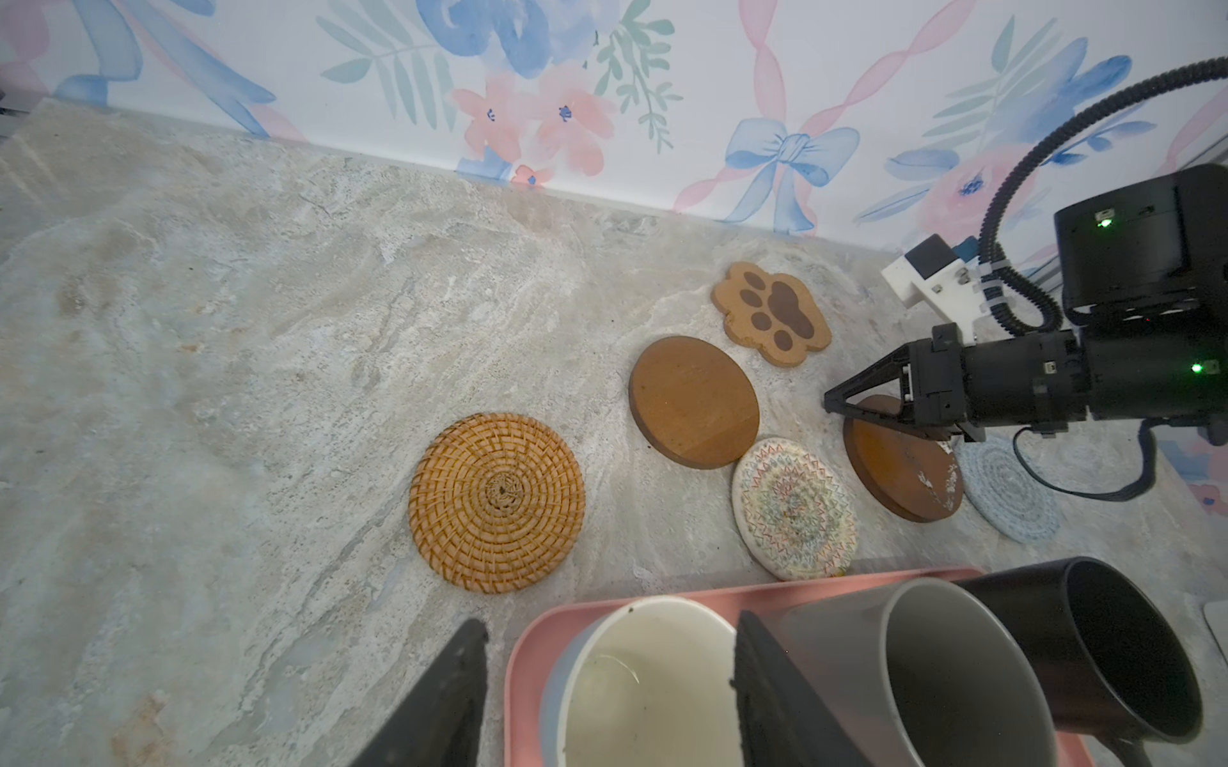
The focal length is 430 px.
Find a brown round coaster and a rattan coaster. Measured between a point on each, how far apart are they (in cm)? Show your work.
Brown round coaster: pixel (905, 467), depth ≈ 37.0 cm
Rattan coaster: pixel (496, 493), depth ≈ 26.8 cm
Difference in the image plane ≈ 32.6 cm
Depth difference = 37.0 - 26.8 = 10.2 cm
Total distance = √(difference in the image plane² + depth difference²) = √(32.6² + 10.2²) = 34.2 cm
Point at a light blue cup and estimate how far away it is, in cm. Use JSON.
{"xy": [637, 698], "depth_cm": 23.9}
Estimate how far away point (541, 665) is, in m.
0.23
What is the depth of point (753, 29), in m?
0.36
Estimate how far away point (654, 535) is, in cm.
28.9
